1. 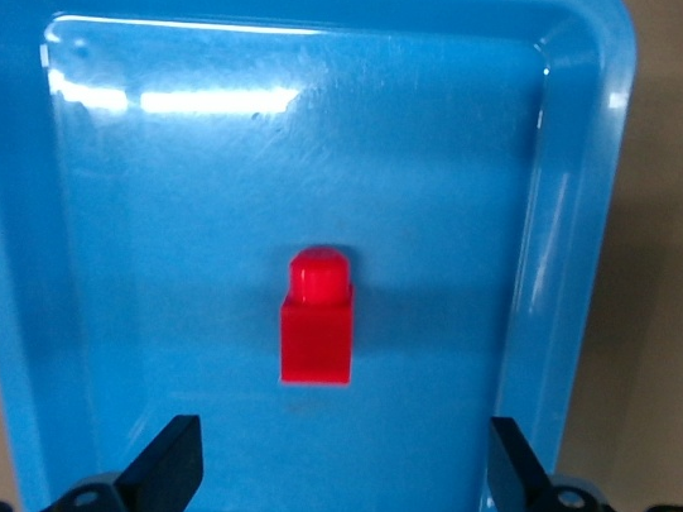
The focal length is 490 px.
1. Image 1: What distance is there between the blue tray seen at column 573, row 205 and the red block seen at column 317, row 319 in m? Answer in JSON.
{"result_m": 0.119}
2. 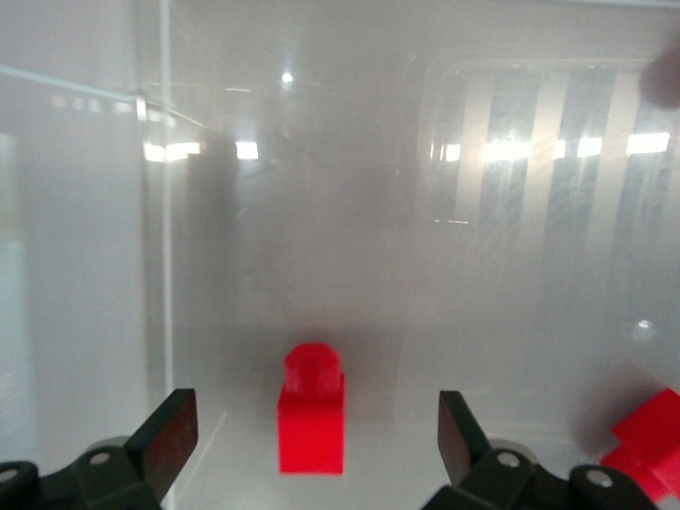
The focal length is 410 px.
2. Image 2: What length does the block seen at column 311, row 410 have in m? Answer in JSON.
{"result_m": 0.061}
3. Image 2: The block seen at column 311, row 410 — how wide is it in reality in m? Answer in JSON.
{"result_m": 0.030}
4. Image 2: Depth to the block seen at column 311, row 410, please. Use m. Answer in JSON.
{"result_m": 0.186}
